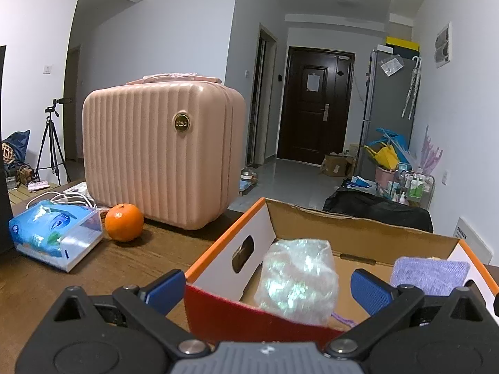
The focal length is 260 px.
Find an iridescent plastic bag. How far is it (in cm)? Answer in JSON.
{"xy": [298, 287], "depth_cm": 16.5}
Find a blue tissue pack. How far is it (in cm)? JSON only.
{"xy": [57, 234], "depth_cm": 24.7}
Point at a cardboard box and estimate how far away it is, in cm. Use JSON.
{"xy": [222, 281], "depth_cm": 24.9}
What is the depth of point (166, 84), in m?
0.324
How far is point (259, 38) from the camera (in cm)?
305.6
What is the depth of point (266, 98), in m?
3.641
